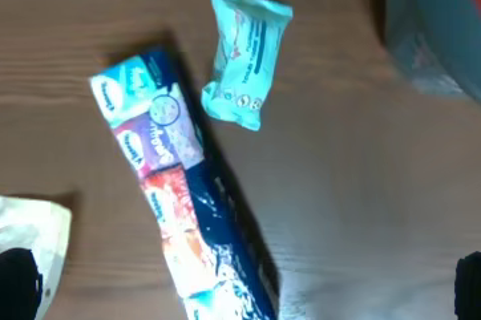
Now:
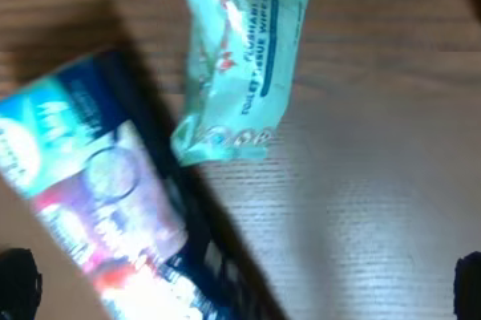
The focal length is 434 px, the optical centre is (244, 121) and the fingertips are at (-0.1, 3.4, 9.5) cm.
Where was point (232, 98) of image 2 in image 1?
[238, 72]
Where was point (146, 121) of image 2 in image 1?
[186, 91]
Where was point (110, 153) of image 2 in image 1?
[165, 98]
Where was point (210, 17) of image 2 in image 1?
[228, 29]
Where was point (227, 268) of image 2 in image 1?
[228, 198]
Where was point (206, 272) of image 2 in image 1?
[214, 184]
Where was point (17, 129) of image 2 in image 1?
[114, 83]
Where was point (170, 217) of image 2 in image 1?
[195, 142]
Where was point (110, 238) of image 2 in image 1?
[159, 149]
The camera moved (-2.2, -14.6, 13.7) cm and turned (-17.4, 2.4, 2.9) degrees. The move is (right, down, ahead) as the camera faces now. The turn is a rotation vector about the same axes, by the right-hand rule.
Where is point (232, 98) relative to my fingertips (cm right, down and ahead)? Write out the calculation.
In image 1: (238, 72)
Lens distortion: small
Without the rotation = (238, 72) rotated by (17.4, -2.4, -2.9) degrees = (212, -70)
Shift in y = -70 - 98 = -168 px
Pixels from centre = -70 - 121 = -191 px
Depth = (focal length * move down - pixels from centre * move ahead) / shift = (434 * (-14.6) - (-191) * 13.7) / (-168) = (-6336.4 - (-2616.7)) / (-168) = -3719.7 / (-168) = 22.1 cm
Right of the camera = (x - centre x) * depth / focal length = (232 - 244) * 22.1 / 434 = -0.6 cm
Down from the camera = (y - centre y) * depth / focal length = (98 - 121) * 22.1 / 434 = -1.2 cm
Offset = (right, down, depth) - fingertips = (-0.6, -1.2, 22.1) - (-0.1, 3.4, 9.5) = (-0.5, -4.6, 12.6) cm
Between the fingers? no
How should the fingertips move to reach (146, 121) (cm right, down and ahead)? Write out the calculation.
In image 1: (186, 91)
Lens distortion: small
Without the rotation = (186, 91) rotated by (17.4, -2.4, -2.9) degrees = (157, -46)
Shift in y = -46 - 121 = -167 px
Pixels from centre = -46 - 121 = -167 px
Depth = (focal length * move down - pixels from centre * move ahead) / shift = (434 * (-14.6) - (-167) * 13.7) / (-167) = (-6336.4 - (-2287.9)) / (-167) = -4048.5 / (-167) = 24.2 cm
Right of the camera = (x - centre x) * depth / focal length = (146 - 244) * 24.2 / 434 = -5.5 cm
Down from the camera = (y - centre y) * depth / focal length = (121 - 121) * 24.2 / 434 = 0.0 cm
Offset = (right, down, depth) - fingertips = (-5.5, 0.0, 24.2) - (-0.1, 3.4, 9.5) = (-5.4, -3.4, 14.7) cm
Between the fingers? no
